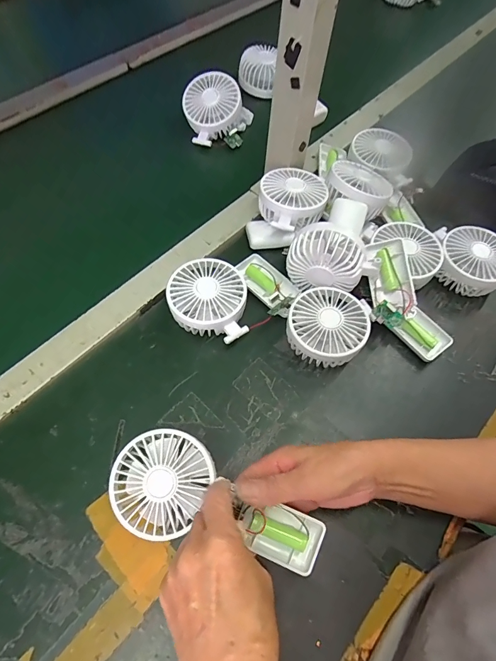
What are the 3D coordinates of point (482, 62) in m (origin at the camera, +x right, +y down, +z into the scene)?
(0.422, -0.479, 0.678)

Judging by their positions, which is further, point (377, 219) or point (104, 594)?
point (377, 219)

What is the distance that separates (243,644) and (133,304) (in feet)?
1.117

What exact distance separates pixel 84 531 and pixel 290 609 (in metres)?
0.193

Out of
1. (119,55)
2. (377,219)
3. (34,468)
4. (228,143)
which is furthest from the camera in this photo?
(119,55)

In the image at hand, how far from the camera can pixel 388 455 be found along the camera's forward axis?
11.42 inches

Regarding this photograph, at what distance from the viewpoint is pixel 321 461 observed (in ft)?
0.930

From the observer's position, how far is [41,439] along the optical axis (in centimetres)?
35.7

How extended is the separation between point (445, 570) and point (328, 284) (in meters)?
0.295

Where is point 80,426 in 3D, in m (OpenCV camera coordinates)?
(-0.170, 0.099, 0.366)

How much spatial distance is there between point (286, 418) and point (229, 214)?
0.950 ft

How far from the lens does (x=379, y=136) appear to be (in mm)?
540

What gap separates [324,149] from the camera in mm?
559

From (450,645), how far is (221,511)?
0.543ft

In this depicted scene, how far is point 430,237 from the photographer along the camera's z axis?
1.472 feet

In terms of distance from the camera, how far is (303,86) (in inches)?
16.52

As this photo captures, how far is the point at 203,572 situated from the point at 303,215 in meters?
0.389

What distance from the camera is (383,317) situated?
40.6cm

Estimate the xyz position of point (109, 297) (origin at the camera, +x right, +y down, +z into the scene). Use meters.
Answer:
(-0.159, -0.036, 0.422)

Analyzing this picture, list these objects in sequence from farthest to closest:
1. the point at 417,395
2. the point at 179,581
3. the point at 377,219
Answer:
1. the point at 377,219
2. the point at 417,395
3. the point at 179,581

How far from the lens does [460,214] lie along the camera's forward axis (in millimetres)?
525

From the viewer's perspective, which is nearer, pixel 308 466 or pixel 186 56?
pixel 308 466
